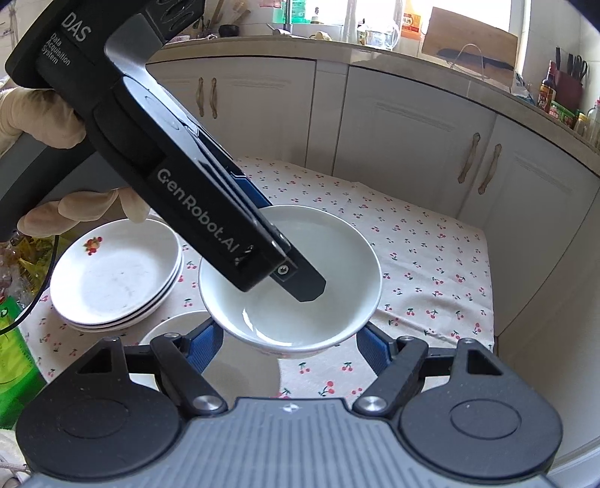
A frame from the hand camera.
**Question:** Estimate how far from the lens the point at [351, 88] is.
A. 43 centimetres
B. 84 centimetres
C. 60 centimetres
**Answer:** C

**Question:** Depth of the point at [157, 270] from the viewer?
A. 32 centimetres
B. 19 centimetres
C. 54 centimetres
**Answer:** A

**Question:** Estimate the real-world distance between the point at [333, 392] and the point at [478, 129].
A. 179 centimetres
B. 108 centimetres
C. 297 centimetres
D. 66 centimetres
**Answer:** D

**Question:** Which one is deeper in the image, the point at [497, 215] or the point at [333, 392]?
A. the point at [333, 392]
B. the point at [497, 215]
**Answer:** B

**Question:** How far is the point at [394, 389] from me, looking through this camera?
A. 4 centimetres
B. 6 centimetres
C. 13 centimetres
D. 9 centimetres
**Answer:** B

